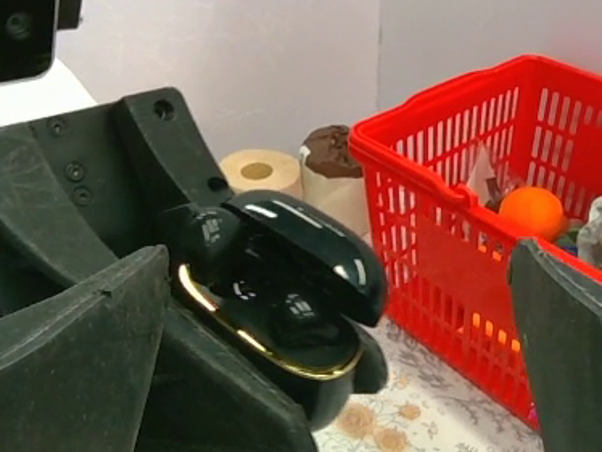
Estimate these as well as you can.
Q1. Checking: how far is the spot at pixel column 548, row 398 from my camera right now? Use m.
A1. about 0.123 m

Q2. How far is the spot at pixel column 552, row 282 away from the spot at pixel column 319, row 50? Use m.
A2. about 0.854 m

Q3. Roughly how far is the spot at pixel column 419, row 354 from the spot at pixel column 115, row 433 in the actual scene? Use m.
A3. about 0.604 m

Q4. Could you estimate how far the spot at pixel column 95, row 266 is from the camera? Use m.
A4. about 0.168 m

